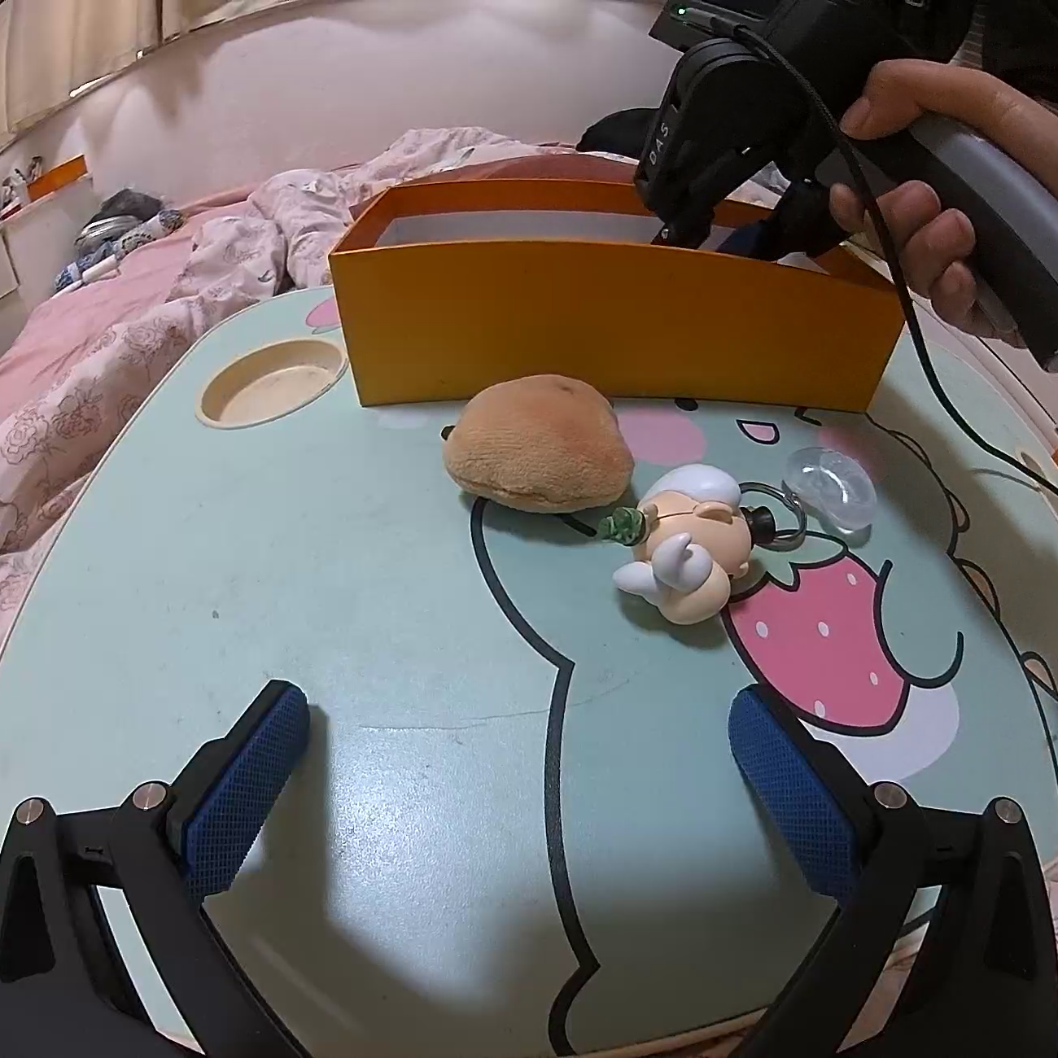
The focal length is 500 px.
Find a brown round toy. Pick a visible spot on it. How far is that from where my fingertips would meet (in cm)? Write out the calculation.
Where the fingertips would meet: at (515, 676), depth ≈ 13.1 cm
Brown round toy: at (540, 442), depth ≈ 13.0 cm
Ahead = object depth − fingertip depth = 13.0 − 13.1 = -0.1 cm
Right of the fingertips ≈ 0.7 cm
Down from the fingertips ≈ -6.2 cm
Straight-line distance = √(ahead² + right² + down²) = √((-0.1)² + 0.7² + (-6.2)²) = 6.2 cm
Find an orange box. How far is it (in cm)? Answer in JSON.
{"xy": [463, 284], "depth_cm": 15.7}
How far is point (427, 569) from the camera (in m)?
0.139
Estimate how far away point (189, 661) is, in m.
0.117
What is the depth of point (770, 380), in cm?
18.5
